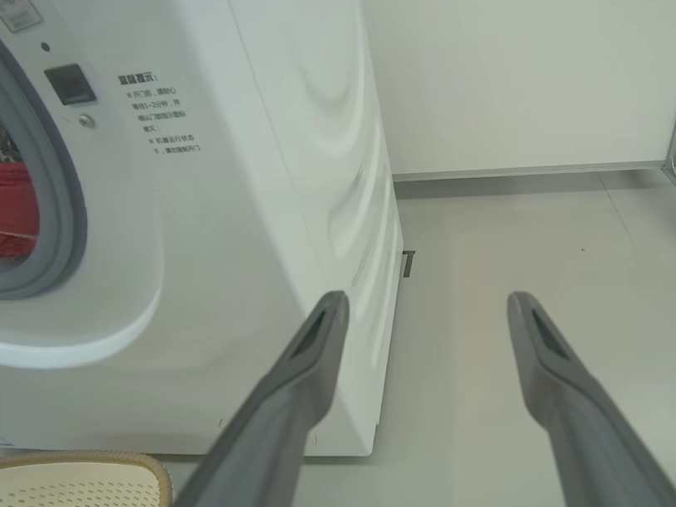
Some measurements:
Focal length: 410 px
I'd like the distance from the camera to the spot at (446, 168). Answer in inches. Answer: Depth: 36.6 inches.
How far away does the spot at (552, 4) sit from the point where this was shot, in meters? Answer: Its depth is about 0.705 meters.
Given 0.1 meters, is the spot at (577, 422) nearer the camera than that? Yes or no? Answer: yes
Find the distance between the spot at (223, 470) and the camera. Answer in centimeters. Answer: Approximately 6.4 centimeters.
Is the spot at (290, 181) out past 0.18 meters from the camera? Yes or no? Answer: yes
